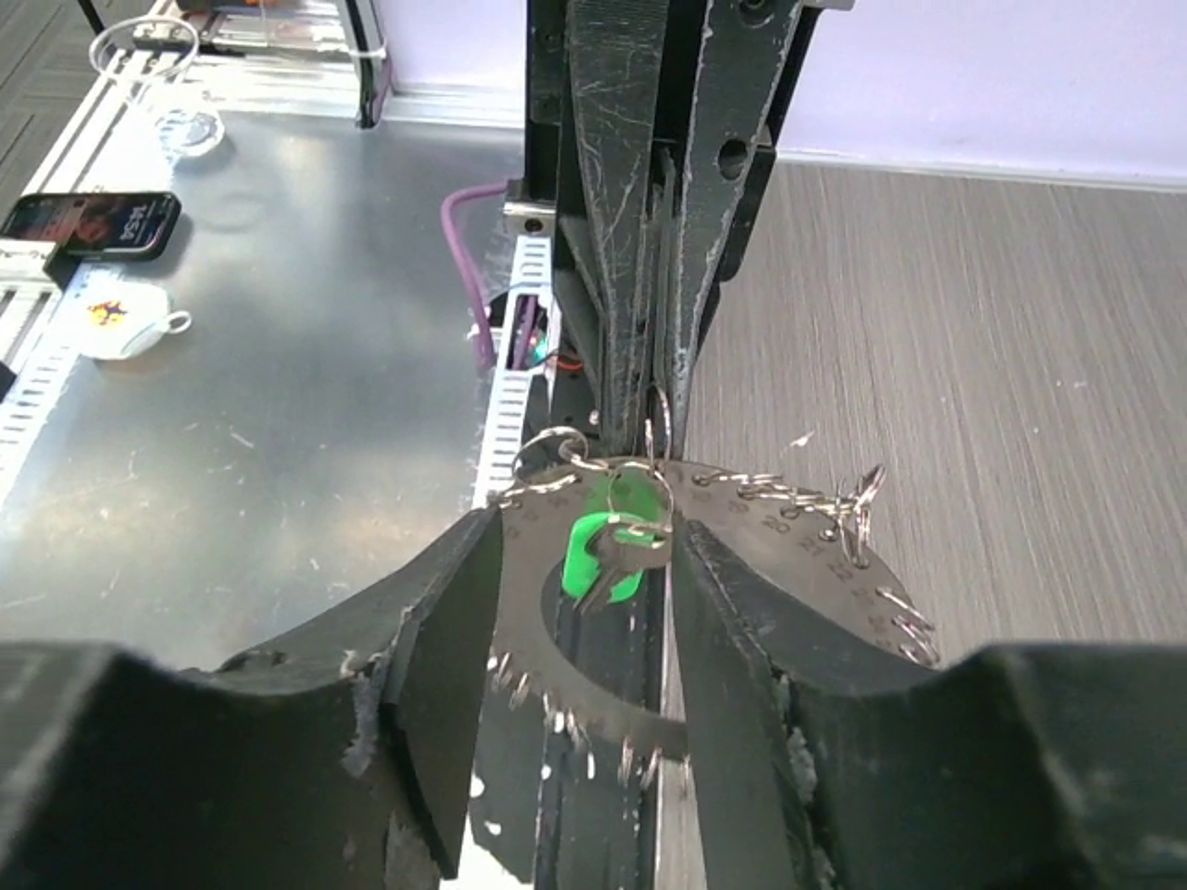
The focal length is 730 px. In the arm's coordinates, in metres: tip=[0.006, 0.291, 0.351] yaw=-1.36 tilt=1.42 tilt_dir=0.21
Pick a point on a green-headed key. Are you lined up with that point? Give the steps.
Green-headed key: at (581, 551)
Going straight down, the gripper lands at: (582, 605)
Offset right in the image ~ 0.000 m
Offset up in the image ~ 0.010 m
Image right, in the arm's axes = (cos(yaw), sin(yaw)) = (cos(-1.36), sin(-1.36)) = (0.209, -0.978)
Image up, in the arm's axes = (-sin(yaw), cos(yaw)) = (0.978, 0.209)
Move = offset right * image right + offset up * image up = 0.000 * (0.209, -0.978) + 0.010 * (0.978, 0.209) = (0.010, 0.002) m
Goal = tip + move = (0.006, 0.291) + (0.010, 0.002) = (0.016, 0.293) m
Length of the move = sqrt(0.010**2 + 0.002**2) = 0.010 m
Lined up (within 0.02 m)? 0.010 < 0.02, so yes
